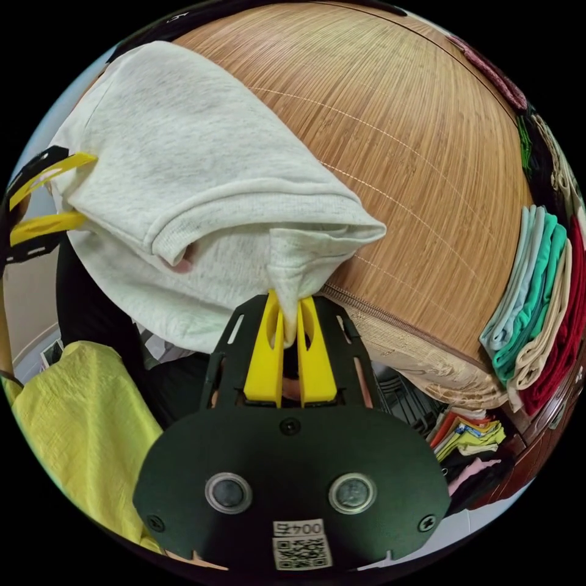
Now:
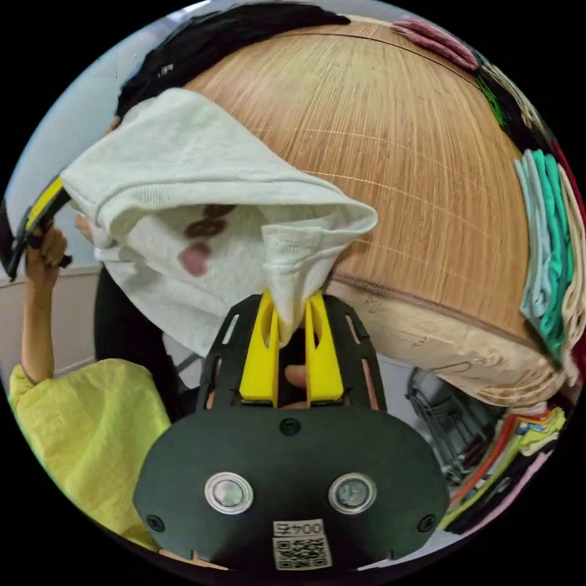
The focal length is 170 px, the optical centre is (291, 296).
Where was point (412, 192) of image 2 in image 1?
[425, 218]
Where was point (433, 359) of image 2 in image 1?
[394, 364]
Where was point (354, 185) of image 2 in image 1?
[372, 196]
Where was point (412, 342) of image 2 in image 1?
[381, 352]
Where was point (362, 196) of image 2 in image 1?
[376, 210]
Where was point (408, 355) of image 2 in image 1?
[375, 359]
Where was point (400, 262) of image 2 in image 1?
[391, 286]
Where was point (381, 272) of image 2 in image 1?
[373, 292]
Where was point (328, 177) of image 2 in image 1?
[345, 178]
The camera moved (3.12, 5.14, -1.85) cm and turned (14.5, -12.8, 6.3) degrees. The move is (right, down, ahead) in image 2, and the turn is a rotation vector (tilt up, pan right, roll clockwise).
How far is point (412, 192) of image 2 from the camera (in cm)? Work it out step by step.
In image 1: (425, 218)
Lens distortion: too large to triangulate
Estimated depth ≈ 14.7 cm
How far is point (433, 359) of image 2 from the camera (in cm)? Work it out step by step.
In image 1: (394, 364)
Lens distortion: too large to triangulate
Estimated depth ≈ 17.3 cm
